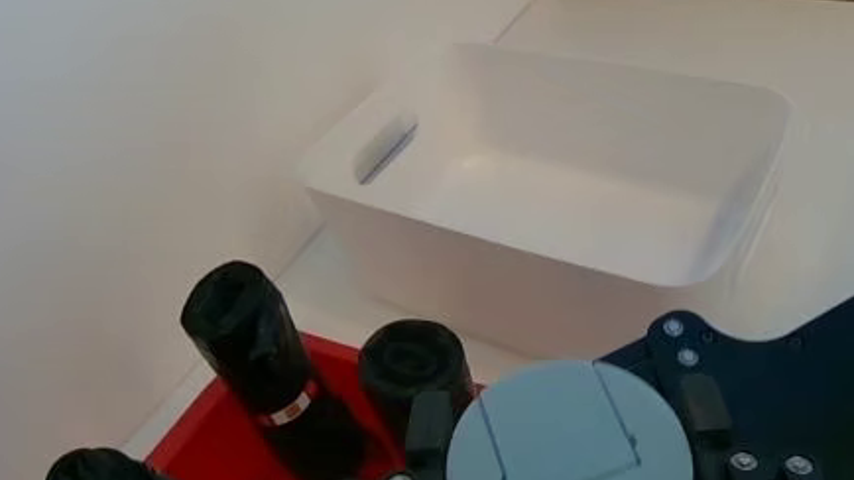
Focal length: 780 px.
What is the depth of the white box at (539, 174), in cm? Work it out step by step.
Real span ≈ 21.9 cm
Endpoints: (512, 346), (558, 57)
Span in the image = √((558 - 512)² + (346 - 57)²) = 293 px
Distance = focal length · real span / span in the image = 780 · 21.9 / 293 = 58.3 cm
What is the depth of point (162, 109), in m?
0.50
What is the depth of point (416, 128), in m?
0.64
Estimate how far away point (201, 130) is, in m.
0.53
